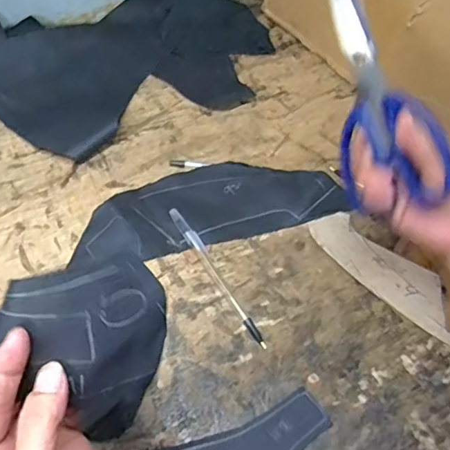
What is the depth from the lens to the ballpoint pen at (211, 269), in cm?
46.9
